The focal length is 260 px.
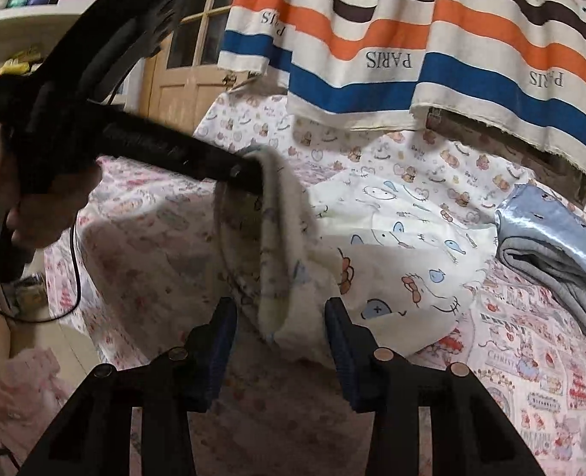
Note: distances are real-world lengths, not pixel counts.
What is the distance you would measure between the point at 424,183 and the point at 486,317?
16.07 inches

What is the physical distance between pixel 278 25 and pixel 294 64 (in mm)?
189

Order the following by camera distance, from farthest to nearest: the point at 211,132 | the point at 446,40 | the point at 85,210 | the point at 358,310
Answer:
the point at 211,132 → the point at 446,40 → the point at 85,210 → the point at 358,310

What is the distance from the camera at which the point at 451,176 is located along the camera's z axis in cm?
46.4

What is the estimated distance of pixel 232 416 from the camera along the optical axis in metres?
0.091

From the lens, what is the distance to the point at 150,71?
3.454 feet

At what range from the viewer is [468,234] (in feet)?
1.025

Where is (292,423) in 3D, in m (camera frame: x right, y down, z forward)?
(0.001, 0.079, 0.092)

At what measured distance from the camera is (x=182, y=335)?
4.79 inches

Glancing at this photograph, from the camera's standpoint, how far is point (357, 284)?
0.517 ft

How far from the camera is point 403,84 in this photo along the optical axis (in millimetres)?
453

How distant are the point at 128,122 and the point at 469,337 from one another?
0.228 m

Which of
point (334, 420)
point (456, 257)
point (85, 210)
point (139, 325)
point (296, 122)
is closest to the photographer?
point (334, 420)

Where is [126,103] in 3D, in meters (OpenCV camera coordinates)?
(-0.820, -0.670, 0.984)

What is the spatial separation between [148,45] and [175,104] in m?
1.186

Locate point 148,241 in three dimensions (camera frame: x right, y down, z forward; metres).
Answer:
(-0.115, 0.003, 0.188)

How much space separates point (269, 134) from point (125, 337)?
640mm

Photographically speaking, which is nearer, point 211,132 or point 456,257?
point 456,257

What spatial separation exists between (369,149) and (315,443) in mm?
568

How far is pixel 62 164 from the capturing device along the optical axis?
0.081 meters

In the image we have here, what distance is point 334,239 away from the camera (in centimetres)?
20.4

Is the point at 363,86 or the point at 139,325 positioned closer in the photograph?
the point at 139,325

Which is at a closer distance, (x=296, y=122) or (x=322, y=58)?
(x=322, y=58)
